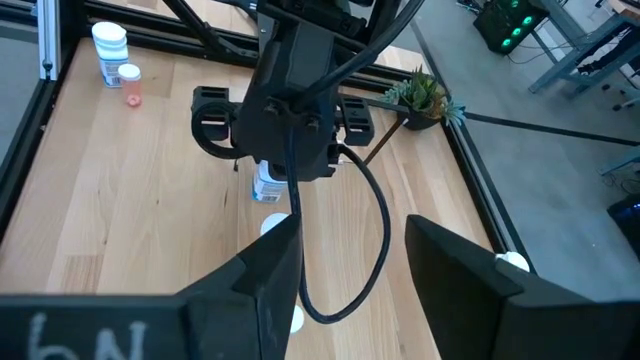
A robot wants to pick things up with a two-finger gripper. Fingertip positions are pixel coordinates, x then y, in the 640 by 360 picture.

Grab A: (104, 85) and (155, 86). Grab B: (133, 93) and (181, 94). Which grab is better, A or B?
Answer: A

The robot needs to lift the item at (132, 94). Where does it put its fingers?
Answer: [[113, 86], [148, 86]]

